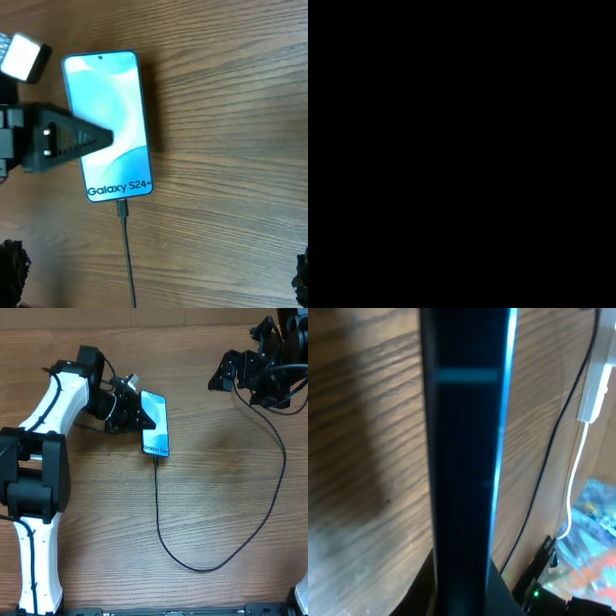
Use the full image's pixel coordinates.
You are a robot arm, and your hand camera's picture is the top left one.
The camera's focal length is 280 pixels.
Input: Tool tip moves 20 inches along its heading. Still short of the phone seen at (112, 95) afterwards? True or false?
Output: False
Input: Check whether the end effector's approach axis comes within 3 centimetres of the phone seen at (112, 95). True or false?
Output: False
